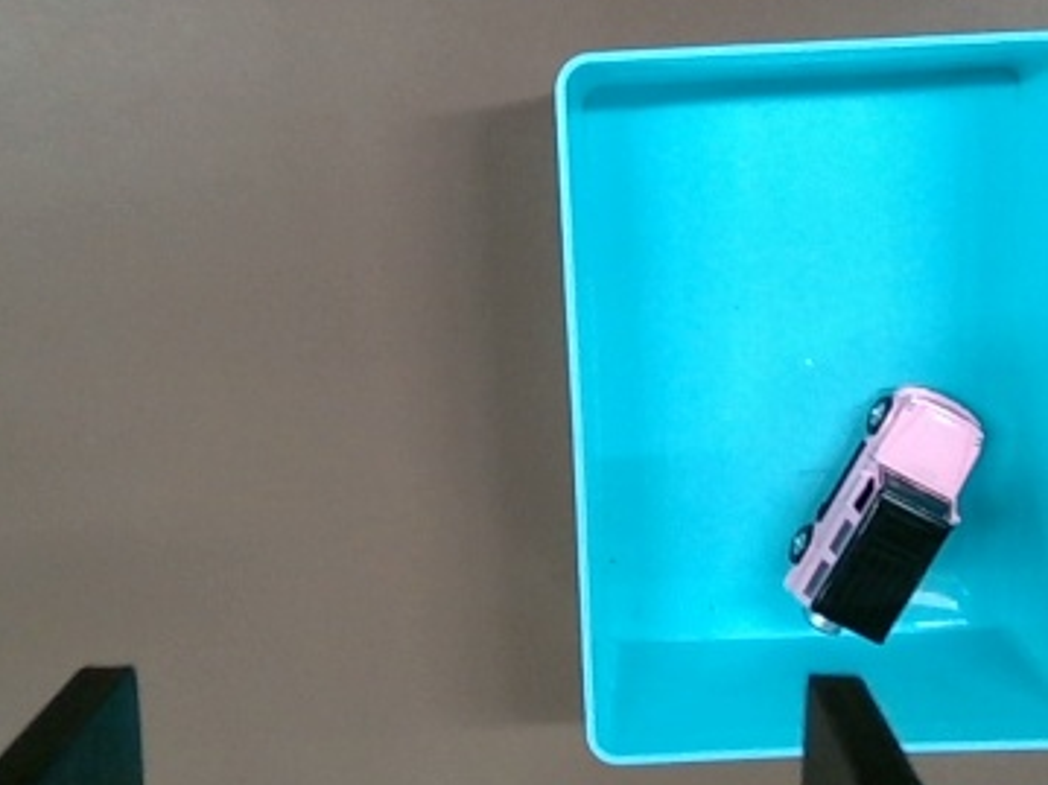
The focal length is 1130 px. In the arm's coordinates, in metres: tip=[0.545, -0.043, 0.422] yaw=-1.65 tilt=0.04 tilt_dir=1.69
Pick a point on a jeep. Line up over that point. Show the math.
Jeep: at (883, 512)
Where the gripper would land: (559, 303)
Offset right in the image ≈ 0.152 m
Offset up in the image ≈ -0.092 m
Image right, in the arm's axes = (cos(yaw), sin(yaw)) = (cos(-1.65), sin(-1.65)) = (-0.079, -0.997)
Image up, in the arm's axes = (-sin(yaw), cos(yaw)) = (0.997, -0.079)
Move = offset right × image right + offset up × image up = 0.152 × (-0.079, -0.997) + (-0.092) × (0.997, -0.079) = (-0.104, -0.144) m
New position = tip + move = (0.545, -0.043) + (-0.104, -0.144) = (0.441, -0.187) m
Distance to move = √((-0.104)² + (-0.144)²) = 0.178 m
Lined up to begin with (within 0.02 m)? 0.178 ≥ 0.02, so no
